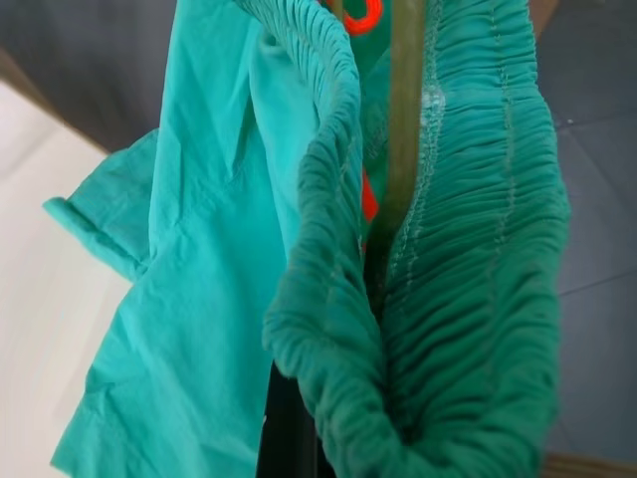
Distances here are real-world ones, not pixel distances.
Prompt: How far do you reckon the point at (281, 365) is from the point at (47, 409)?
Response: 25.2 cm.

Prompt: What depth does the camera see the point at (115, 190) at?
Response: 21.3 cm.

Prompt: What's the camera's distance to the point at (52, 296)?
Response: 27.1 cm.

